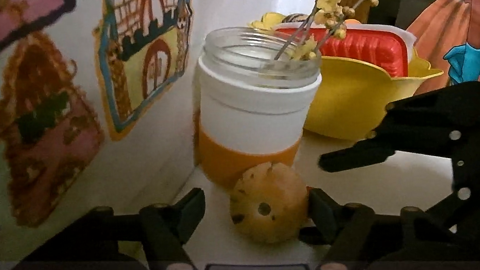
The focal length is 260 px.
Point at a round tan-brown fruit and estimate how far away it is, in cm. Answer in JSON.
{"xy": [268, 199], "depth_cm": 14.2}
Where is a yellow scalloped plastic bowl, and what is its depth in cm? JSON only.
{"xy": [353, 95], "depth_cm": 21.0}
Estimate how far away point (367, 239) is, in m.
0.075
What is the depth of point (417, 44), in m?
0.541
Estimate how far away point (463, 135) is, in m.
0.119
